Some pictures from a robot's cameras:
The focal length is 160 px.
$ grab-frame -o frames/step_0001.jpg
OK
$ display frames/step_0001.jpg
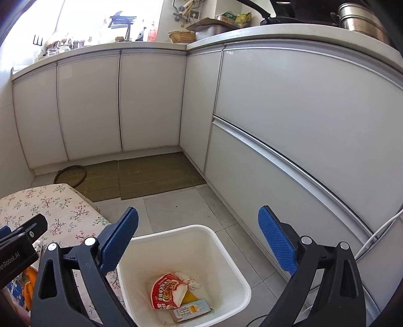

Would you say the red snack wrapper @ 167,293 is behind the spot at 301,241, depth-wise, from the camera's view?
Yes.
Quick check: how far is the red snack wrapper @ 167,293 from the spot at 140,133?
88.1 centimetres.
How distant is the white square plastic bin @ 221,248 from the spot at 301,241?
27.0 centimetres.
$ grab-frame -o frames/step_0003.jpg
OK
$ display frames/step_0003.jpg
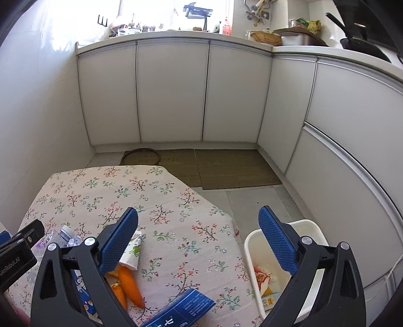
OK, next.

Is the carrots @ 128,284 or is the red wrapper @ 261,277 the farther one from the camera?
The red wrapper.
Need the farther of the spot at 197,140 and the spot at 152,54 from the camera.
The spot at 197,140.
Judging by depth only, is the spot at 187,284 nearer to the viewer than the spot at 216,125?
Yes.
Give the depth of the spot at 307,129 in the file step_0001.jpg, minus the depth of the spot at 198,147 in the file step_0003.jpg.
-77.7 centimetres.
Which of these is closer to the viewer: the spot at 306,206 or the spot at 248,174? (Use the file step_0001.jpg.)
The spot at 306,206.
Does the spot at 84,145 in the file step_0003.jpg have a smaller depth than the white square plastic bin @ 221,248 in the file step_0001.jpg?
No.
